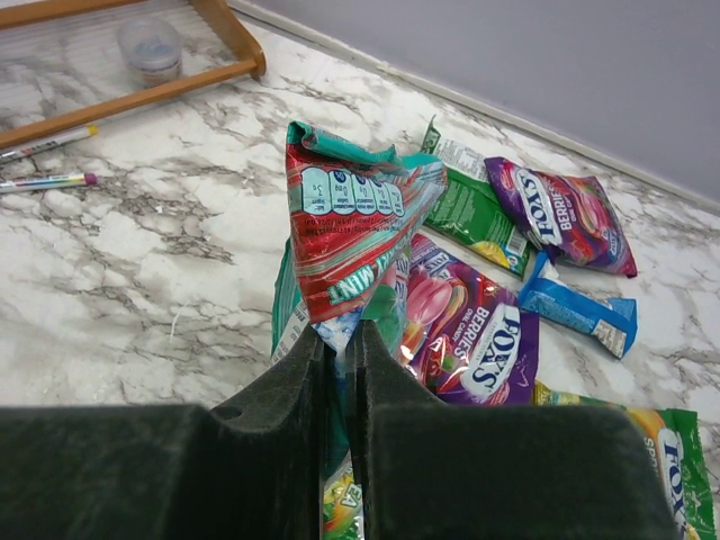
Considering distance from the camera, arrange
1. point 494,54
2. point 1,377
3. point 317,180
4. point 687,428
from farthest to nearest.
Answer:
point 494,54, point 687,428, point 1,377, point 317,180

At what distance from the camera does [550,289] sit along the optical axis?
0.424 m

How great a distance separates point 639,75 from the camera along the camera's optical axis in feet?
1.649

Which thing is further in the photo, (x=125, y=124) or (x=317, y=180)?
(x=125, y=124)

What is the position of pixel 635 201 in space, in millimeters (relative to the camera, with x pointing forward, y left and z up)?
(552, -343, 88)

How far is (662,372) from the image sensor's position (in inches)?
17.24

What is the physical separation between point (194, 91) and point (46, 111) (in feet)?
0.479

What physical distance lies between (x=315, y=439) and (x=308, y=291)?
0.121 ft

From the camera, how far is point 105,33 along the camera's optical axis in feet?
1.672

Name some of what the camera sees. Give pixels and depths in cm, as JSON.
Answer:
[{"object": "red-and-teal mint packet", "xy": [343, 219], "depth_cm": 11.6}]

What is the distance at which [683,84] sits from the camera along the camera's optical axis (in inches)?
19.48

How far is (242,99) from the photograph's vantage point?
0.504m

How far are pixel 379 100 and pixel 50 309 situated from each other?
41.4 centimetres

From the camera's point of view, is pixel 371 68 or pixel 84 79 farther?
pixel 371 68

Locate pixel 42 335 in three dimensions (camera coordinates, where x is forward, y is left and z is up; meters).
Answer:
(0.344, 0.251, -0.050)

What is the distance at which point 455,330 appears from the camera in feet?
1.247

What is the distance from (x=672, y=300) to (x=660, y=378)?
0.101m

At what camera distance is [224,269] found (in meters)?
0.400
